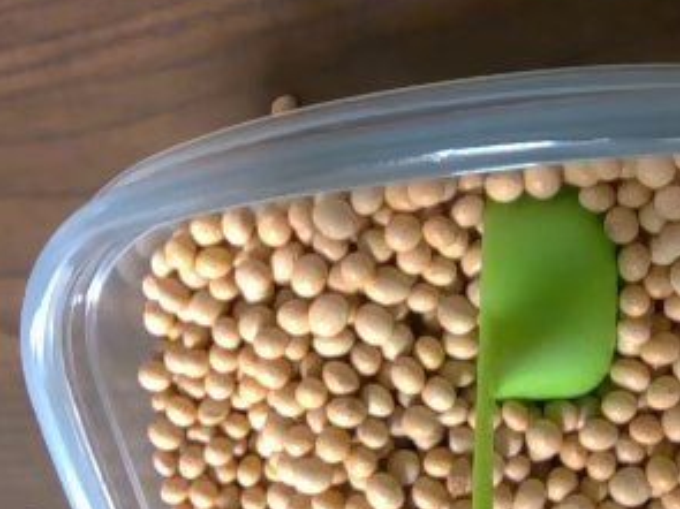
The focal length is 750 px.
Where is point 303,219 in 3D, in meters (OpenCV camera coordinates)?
(-0.006, -0.006, 0.139)

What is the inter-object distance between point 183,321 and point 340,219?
0.040m

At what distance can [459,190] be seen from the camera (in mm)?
133

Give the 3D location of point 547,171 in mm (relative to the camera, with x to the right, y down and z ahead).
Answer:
(36, -14, 127)

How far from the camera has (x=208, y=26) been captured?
0.628 ft

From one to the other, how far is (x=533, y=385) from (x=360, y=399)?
0.034m

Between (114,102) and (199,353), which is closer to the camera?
(199,353)

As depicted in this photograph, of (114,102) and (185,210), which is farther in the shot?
(114,102)

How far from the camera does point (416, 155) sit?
108 millimetres

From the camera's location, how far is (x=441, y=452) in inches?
5.58

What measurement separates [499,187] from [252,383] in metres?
0.062

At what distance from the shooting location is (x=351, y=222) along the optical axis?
136 millimetres

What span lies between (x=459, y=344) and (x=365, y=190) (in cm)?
3.3

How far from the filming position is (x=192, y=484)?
6.27 inches

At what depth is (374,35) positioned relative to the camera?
17.7 cm

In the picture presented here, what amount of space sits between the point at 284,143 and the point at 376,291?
0.116 feet

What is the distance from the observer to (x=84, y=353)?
146 mm

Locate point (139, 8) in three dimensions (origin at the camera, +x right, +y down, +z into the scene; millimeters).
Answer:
(-49, -61, 197)

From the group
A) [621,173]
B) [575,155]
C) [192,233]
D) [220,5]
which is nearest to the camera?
[575,155]

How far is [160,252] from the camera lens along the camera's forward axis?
0.148 m

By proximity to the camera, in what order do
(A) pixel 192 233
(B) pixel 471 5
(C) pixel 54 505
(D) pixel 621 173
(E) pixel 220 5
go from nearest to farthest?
(D) pixel 621 173
(A) pixel 192 233
(B) pixel 471 5
(E) pixel 220 5
(C) pixel 54 505

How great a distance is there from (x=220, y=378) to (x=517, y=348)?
2.37 inches

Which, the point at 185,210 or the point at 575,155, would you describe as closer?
the point at 575,155
